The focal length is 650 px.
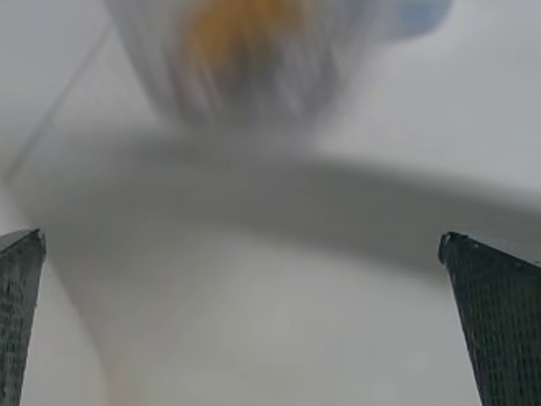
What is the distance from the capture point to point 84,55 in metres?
0.448

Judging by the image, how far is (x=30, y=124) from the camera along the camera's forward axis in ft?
1.296

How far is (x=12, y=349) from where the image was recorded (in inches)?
3.26

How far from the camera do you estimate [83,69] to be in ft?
1.423

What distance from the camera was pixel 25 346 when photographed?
3.59 inches

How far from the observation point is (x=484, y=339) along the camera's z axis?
0.094 m

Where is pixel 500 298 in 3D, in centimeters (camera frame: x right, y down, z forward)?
(3.0, 1.2, 8.9)

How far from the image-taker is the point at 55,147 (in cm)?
37.9

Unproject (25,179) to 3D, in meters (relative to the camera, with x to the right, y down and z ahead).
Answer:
(-0.141, -0.013, 0.360)

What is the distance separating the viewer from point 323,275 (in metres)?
0.320

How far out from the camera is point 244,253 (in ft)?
1.072
